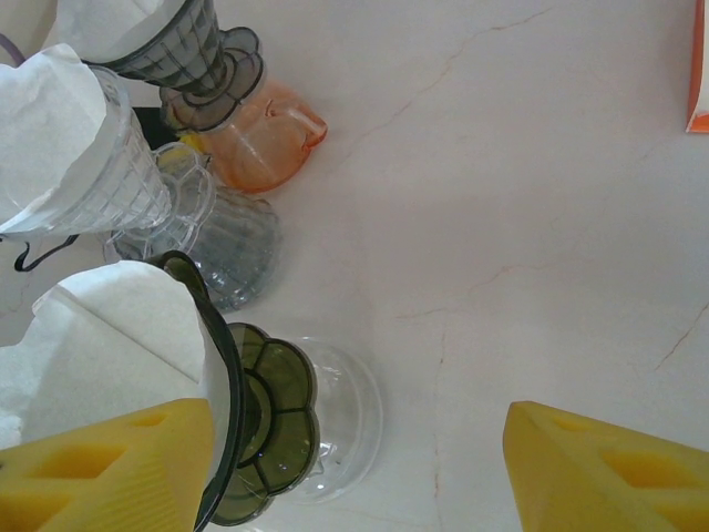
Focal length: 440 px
[INFO] the green dripper @ (x=260, y=432) alignment move from the tool axis: Left: 4.7 centimeters; down: 9.6 centimeters
[INFO] the green dripper @ (x=260, y=432) camera depth: 21.2 centimeters
